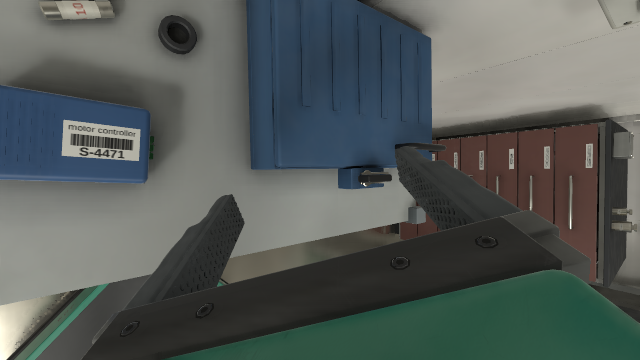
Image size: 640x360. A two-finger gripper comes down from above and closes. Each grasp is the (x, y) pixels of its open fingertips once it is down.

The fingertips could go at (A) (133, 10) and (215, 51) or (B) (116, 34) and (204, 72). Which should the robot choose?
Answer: A

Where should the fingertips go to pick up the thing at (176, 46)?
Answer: [[147, 19], [203, 54]]

